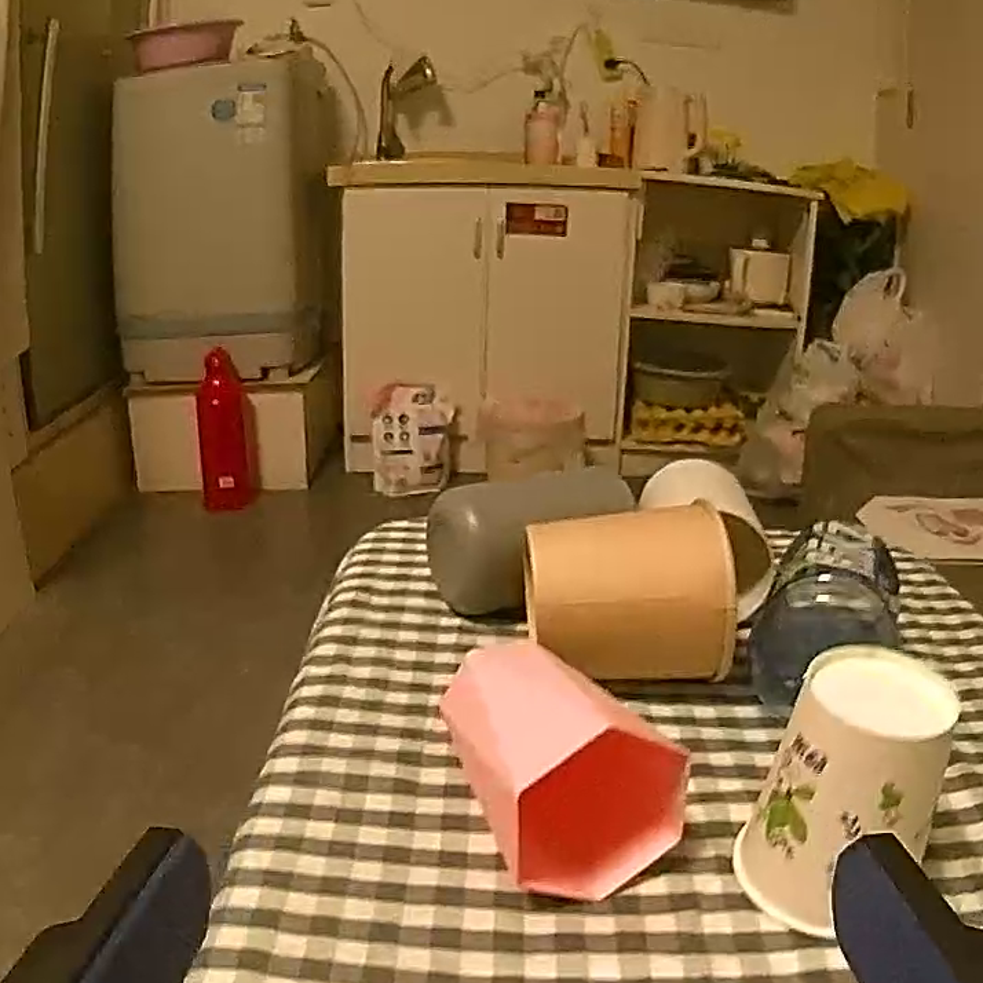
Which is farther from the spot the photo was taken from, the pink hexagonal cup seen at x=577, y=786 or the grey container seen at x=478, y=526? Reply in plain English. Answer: Out of the pink hexagonal cup seen at x=577, y=786 and the grey container seen at x=478, y=526, the one further from the camera is the grey container.
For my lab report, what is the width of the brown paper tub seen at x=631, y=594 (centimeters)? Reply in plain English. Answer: In reality, the brown paper tub seen at x=631, y=594 is 9.1 cm wide.
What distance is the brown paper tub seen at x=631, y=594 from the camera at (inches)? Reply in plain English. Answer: The z-distance from the camera to the brown paper tub seen at x=631, y=594 is 14.2 in.
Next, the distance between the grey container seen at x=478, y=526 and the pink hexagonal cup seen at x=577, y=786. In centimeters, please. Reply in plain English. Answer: The Euclidean distance from the grey container seen at x=478, y=526 to the pink hexagonal cup seen at x=577, y=786 measures 19.8 cm.
